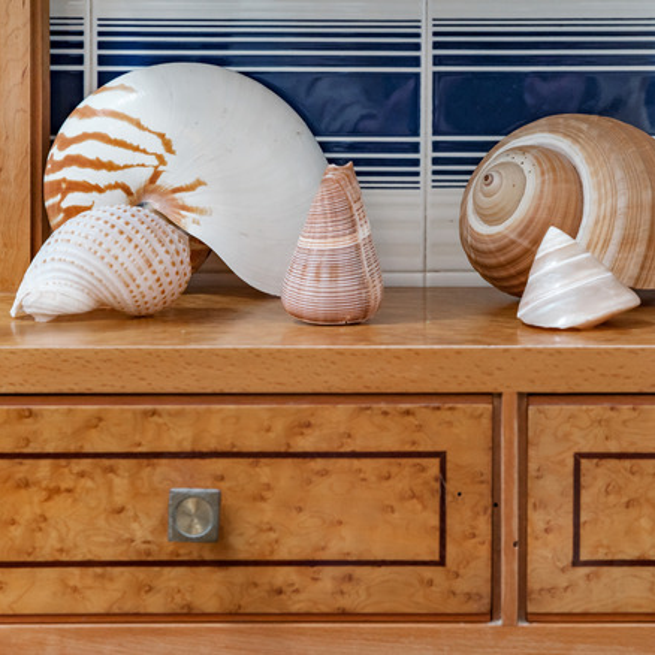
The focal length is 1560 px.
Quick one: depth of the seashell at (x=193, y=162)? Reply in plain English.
The distance between the camera and the seashell at (x=193, y=162) comes out to 95.5cm.

